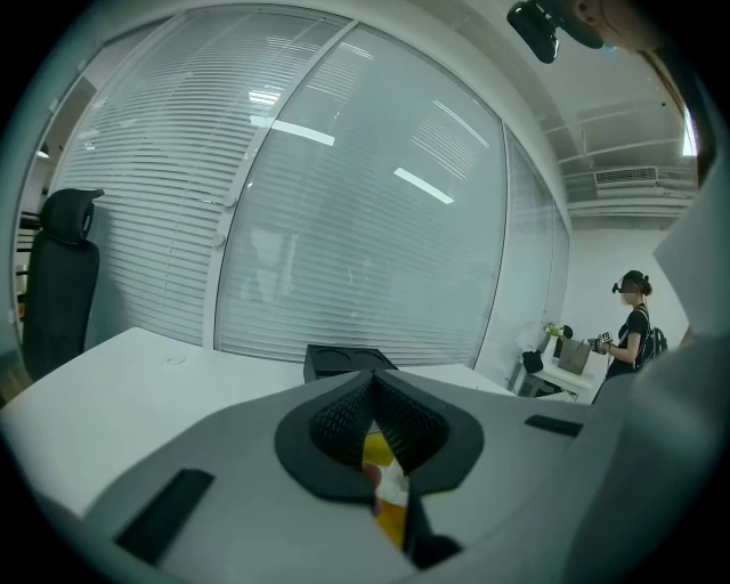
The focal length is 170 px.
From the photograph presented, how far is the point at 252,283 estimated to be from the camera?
386mm

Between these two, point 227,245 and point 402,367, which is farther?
point 402,367

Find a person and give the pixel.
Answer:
[631,331]

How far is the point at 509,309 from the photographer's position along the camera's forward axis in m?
0.83

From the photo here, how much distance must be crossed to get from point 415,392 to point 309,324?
0.42m

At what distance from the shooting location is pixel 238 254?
0.36m

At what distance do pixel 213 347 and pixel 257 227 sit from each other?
333 millimetres

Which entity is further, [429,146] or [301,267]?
[429,146]

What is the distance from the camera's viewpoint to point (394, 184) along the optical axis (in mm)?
485

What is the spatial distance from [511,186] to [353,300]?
1127mm

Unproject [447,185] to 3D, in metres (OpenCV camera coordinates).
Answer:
(0.306, -0.397, 0.561)

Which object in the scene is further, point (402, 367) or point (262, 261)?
point (402, 367)

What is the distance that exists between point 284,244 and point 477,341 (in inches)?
35.45

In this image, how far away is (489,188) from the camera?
0.66 m

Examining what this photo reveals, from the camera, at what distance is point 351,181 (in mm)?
440

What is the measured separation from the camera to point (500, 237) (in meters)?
0.72

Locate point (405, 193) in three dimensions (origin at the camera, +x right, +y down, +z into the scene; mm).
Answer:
(123, -309, 503)

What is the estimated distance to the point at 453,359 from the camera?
69.3 cm
